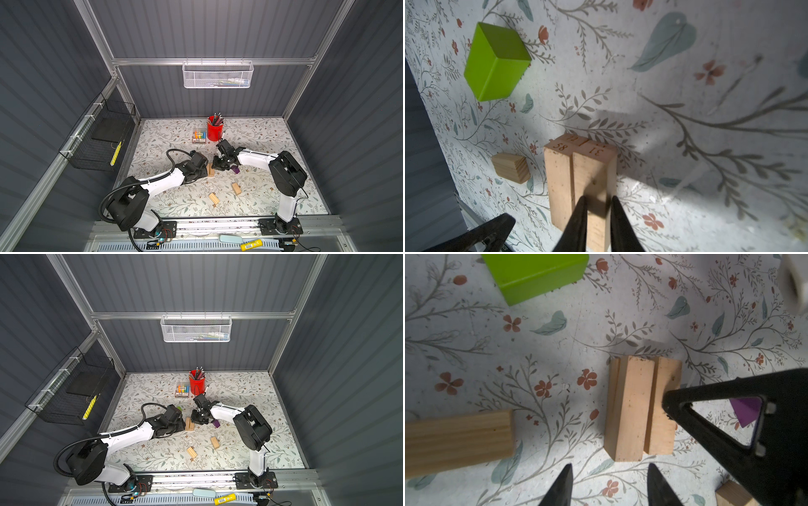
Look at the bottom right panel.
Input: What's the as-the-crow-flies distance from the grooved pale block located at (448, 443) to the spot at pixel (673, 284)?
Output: 22.1 centimetres
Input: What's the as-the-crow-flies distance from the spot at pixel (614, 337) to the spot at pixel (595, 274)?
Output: 5.2 centimetres
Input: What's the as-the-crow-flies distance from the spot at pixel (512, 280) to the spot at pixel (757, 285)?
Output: 29.4 centimetres
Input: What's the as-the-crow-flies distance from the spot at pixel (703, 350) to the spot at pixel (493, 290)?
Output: 20.6 centimetres
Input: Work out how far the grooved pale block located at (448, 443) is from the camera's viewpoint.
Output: 10.2 centimetres
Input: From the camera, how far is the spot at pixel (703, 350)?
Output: 19.0 centimetres
